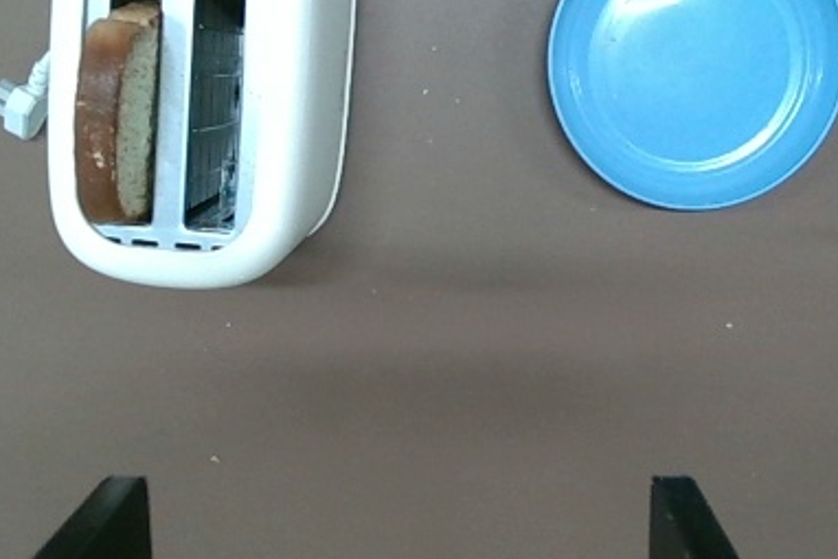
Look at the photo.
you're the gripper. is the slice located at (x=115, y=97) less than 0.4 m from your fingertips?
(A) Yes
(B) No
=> A
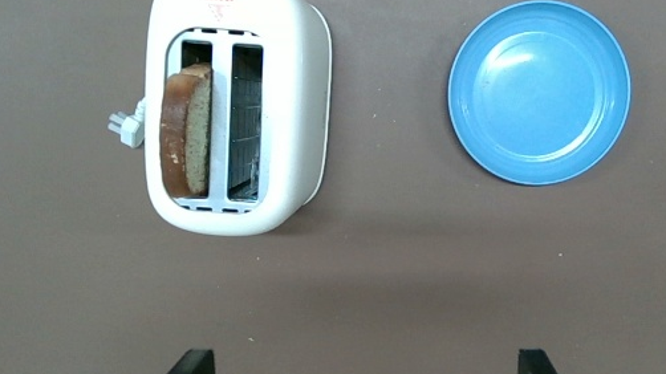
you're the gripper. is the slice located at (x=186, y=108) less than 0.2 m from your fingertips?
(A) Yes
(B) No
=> B
